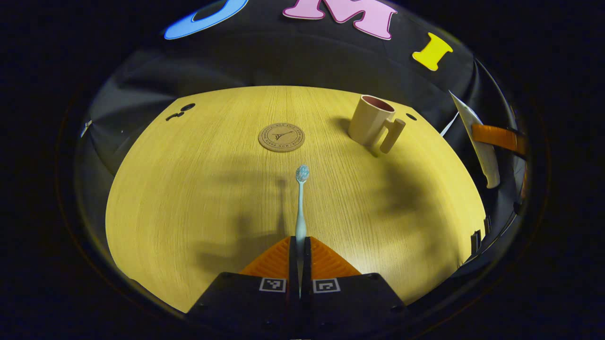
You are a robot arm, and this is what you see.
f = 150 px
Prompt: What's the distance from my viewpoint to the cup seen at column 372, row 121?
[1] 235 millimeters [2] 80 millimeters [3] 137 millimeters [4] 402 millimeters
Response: [1] 235 millimeters

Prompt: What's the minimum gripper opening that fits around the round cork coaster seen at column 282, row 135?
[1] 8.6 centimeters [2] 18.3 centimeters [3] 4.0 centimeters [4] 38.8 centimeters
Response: [1] 8.6 centimeters

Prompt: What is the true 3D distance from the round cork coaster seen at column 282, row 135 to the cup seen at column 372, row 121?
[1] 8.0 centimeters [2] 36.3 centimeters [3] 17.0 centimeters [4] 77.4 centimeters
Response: [3] 17.0 centimeters

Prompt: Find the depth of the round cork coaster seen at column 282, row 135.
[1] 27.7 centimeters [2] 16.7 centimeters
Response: [1] 27.7 centimeters

